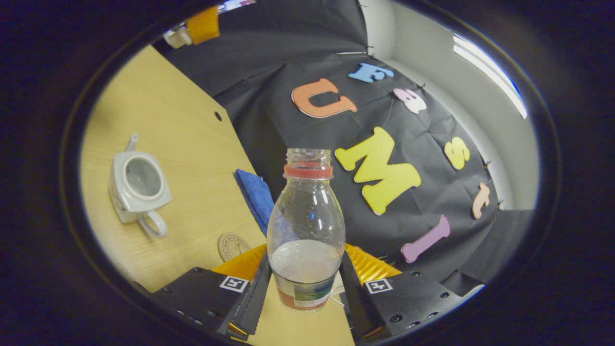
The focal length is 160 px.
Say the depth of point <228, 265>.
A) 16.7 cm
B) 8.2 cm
B)

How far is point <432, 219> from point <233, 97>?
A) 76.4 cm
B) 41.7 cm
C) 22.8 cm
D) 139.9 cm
D)

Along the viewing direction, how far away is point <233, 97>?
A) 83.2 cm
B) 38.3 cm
A)

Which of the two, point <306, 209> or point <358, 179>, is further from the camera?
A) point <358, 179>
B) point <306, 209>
A)

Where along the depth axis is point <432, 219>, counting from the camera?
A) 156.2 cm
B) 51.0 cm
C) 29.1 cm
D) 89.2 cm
B)

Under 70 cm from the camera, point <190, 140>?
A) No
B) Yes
B)

